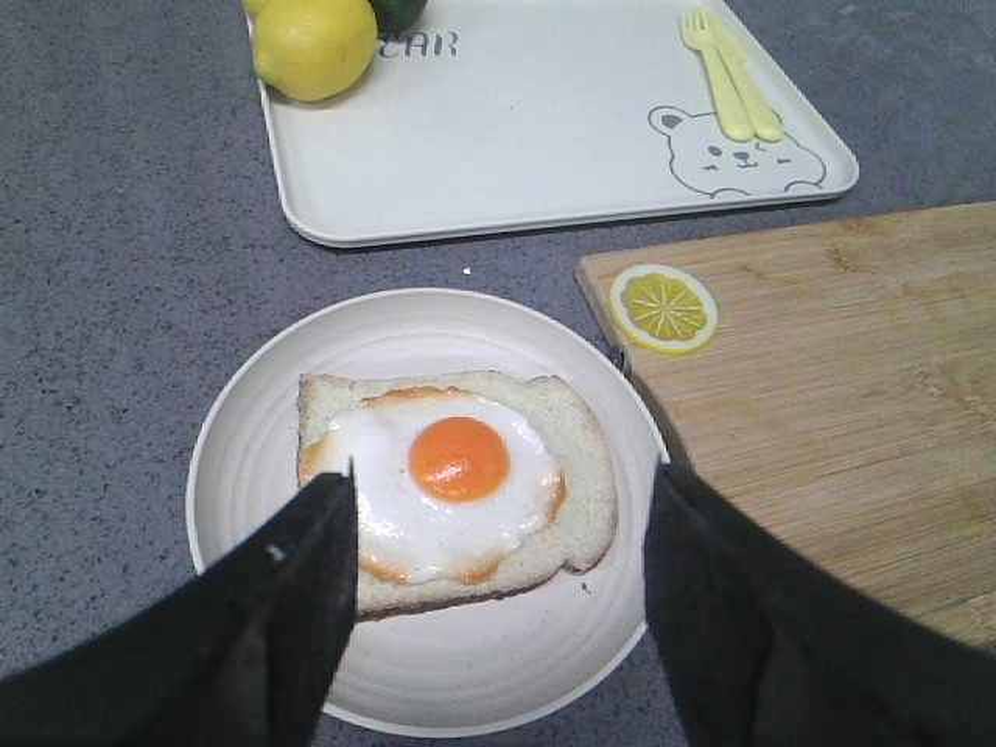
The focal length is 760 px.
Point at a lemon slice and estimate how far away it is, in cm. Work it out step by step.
Position in the image: (662, 307)
Edges: (610, 308), (716, 308)
Span in pixels = 716 - 610 = 106 px
True span ≈ 5.8 cm
Depth = focal length × true span / span in pixels = 760 × 5.8 / 106 = 41.6 cm
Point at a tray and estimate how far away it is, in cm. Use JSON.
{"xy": [509, 115], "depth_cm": 50.6}
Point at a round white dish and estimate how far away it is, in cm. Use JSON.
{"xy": [469, 669], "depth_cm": 28.9}
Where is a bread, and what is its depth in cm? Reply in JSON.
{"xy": [571, 543], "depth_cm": 31.3}
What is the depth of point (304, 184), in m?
0.44
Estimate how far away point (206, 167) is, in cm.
43.7
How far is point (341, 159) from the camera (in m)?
0.45
